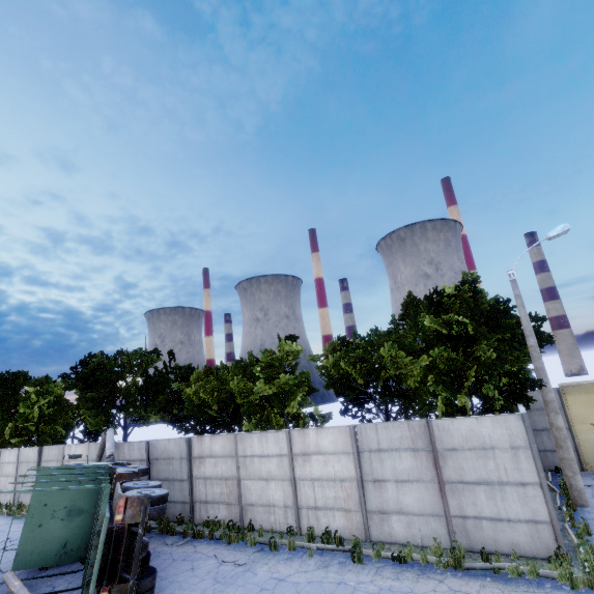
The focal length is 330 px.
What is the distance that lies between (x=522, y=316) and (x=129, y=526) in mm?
15626

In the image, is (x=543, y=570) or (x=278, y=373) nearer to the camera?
(x=543, y=570)

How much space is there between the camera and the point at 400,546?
10440mm

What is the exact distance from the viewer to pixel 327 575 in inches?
372

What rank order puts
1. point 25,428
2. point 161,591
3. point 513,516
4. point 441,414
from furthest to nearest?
point 25,428
point 441,414
point 161,591
point 513,516

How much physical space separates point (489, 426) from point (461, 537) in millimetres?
3408

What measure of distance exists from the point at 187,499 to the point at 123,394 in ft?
37.6

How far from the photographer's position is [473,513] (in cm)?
965

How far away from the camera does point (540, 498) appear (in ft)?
29.2

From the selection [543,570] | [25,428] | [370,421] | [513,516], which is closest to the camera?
[543,570]

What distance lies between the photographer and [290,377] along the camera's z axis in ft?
52.9

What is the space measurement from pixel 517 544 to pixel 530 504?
118 cm

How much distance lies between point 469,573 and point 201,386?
13.5 metres

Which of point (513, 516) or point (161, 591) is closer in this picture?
point (513, 516)

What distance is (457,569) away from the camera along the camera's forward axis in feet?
28.8

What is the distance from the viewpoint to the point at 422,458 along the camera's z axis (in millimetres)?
10793

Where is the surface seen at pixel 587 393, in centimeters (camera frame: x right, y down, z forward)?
(1371, 466, 1510)

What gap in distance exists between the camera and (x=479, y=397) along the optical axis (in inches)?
482

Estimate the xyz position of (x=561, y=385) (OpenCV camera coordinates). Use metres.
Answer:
(12.91, 4.42, 15.66)

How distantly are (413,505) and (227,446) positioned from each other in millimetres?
8060

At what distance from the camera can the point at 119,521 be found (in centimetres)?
943

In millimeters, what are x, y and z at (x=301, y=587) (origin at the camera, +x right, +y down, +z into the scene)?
(127, 8094, 9075)

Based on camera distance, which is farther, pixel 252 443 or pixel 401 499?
pixel 252 443
